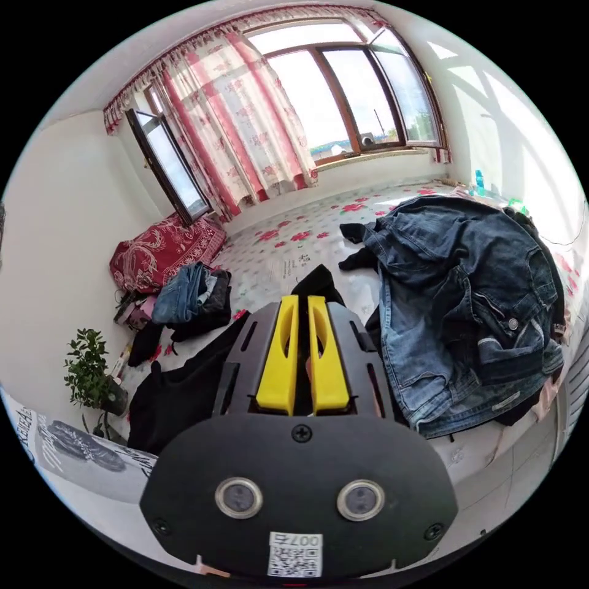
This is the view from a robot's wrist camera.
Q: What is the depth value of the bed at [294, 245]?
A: 127.0cm
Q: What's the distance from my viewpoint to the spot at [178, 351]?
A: 86.4cm
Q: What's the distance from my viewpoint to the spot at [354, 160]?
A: 146.6cm
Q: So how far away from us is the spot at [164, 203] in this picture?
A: 169.1cm
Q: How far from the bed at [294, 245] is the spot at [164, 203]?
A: 201.2cm
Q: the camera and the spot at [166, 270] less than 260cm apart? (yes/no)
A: yes
